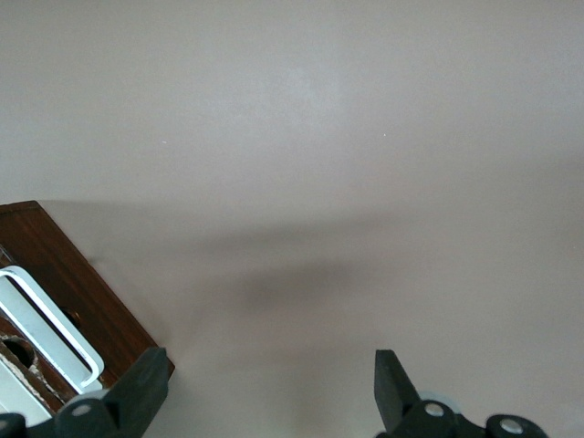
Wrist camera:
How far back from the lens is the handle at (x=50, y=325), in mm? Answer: 419 millimetres
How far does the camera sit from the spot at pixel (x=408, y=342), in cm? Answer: 61.6 centimetres
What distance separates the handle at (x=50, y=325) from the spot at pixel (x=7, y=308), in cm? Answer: 4.7 centimetres
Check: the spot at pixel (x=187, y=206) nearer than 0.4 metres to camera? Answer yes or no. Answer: No
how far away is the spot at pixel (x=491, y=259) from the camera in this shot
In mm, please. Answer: 585 millimetres
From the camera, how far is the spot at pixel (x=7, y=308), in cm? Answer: 39.4 centimetres
